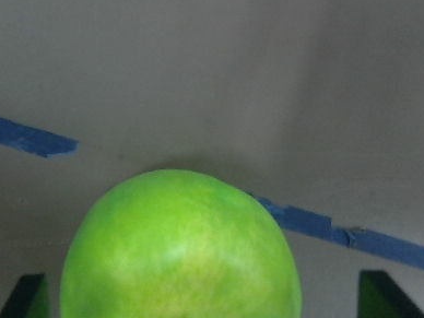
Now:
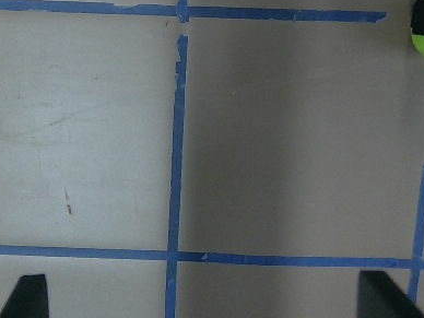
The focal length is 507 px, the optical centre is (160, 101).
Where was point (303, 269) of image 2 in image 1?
hidden
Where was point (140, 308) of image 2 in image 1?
hidden
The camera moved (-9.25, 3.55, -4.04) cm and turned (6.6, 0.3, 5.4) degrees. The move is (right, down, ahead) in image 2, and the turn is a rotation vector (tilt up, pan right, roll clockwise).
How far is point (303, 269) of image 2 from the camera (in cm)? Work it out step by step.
Match in image 1: hidden, so can't triangulate
Depth by eye ~ 50.2 cm
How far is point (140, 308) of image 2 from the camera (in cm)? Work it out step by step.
Match in image 1: hidden, so can't triangulate
Depth by eye ~ 51.1 cm
